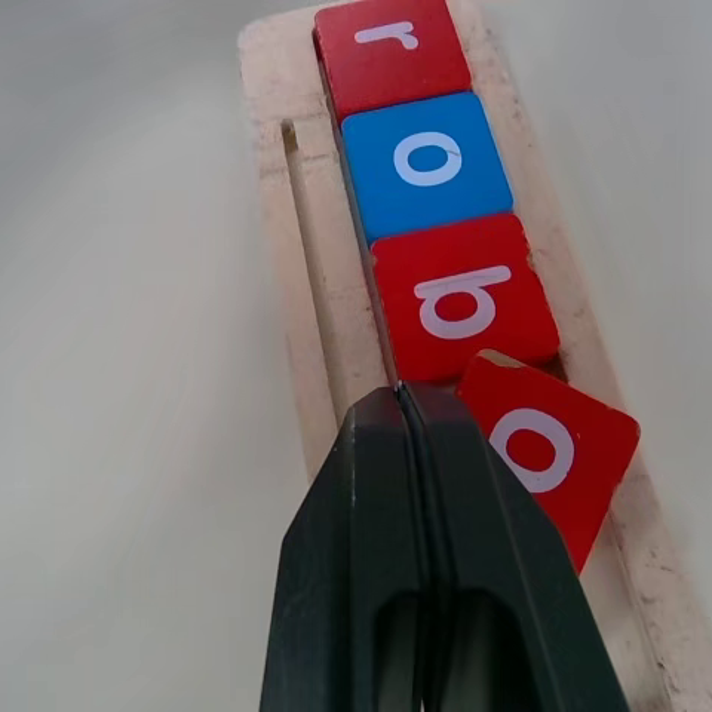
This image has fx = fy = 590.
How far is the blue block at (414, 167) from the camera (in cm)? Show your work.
Real span: about 2.9 cm
Edge pixels: (351, 182), (496, 148)
Span in the image = sqrt((496 - 351)^2 + (182 - 148)^2) = 149 px
Depth = focal length * real span / span in the image = 590 * 2.9 / 149 = 11.5 cm
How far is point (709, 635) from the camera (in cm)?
9.2
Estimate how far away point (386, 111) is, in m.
0.12
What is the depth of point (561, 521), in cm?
9.0
